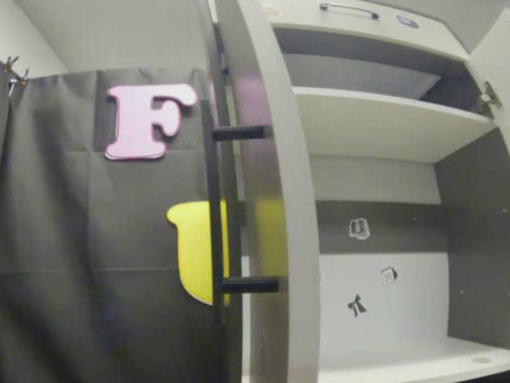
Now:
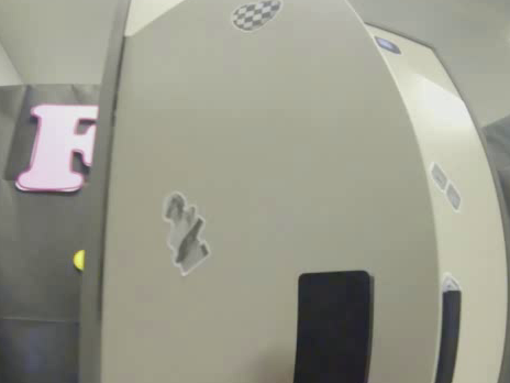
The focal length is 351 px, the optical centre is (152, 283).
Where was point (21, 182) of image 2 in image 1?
[109, 152]
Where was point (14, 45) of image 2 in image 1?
[62, 42]
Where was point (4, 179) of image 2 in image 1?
[94, 151]
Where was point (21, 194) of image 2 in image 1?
[111, 162]
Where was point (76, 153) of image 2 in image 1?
[156, 126]
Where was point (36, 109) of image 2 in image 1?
[112, 90]
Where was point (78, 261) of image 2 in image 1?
[172, 215]
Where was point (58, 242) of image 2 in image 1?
[151, 202]
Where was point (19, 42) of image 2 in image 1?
[63, 36]
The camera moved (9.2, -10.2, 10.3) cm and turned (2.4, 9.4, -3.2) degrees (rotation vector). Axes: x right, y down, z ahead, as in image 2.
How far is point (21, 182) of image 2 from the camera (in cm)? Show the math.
Match in image 1: (109, 152)
Lens distortion: too large to triangulate
Depth by eye ≈ 87.2 cm
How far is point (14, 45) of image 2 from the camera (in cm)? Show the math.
Match in image 1: (62, 42)
Lens distortion: too large to triangulate
Depth by eye ≈ 198.7 cm
